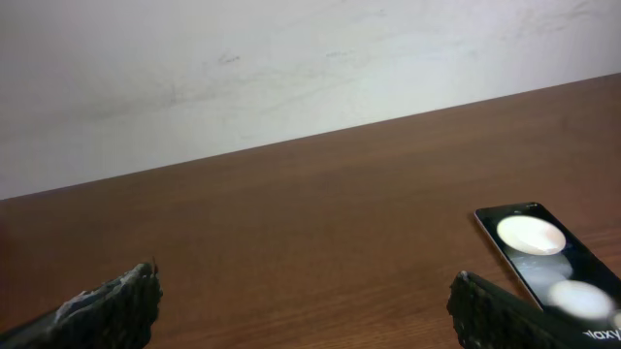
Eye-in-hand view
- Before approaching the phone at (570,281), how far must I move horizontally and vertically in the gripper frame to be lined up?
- right by 21.7 cm; down by 12.3 cm
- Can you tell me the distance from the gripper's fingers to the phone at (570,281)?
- about 27.9 cm
